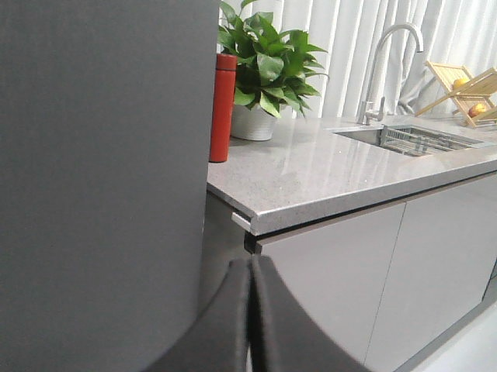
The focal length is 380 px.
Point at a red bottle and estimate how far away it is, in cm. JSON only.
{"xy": [223, 108], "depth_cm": 82.0}
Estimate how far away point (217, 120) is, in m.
0.827
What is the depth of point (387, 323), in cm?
113.2
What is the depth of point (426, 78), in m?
2.007
